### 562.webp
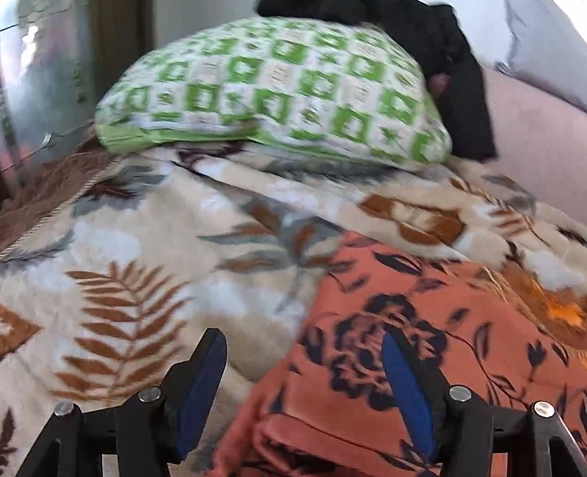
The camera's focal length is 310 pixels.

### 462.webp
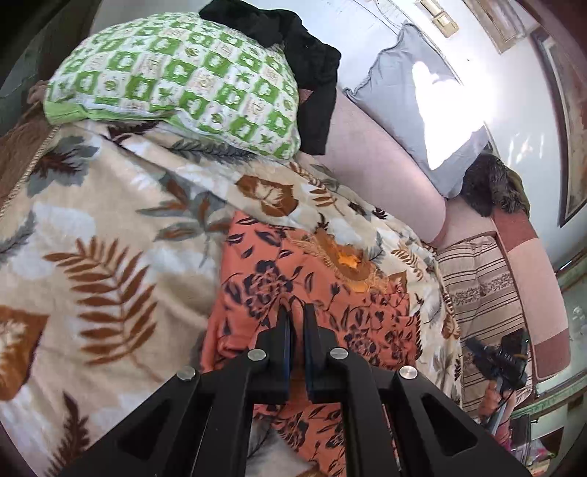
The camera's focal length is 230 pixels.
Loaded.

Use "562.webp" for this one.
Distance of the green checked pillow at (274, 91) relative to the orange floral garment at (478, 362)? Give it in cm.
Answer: 33.6 cm
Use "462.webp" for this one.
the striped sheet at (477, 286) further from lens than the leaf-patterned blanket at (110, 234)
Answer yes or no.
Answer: yes
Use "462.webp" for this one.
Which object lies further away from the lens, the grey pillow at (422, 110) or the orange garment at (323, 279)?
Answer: the grey pillow
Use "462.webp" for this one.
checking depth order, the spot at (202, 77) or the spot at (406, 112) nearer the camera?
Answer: the spot at (202, 77)
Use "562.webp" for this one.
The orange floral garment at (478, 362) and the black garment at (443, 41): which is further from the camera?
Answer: the black garment
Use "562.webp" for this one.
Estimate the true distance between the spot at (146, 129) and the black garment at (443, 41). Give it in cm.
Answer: 47.4 cm
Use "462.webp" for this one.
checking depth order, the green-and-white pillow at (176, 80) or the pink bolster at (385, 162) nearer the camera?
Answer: the green-and-white pillow
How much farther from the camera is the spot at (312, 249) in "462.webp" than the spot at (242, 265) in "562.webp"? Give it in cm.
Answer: 11.7 cm
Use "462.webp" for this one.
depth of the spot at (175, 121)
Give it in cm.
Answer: 29.1 cm
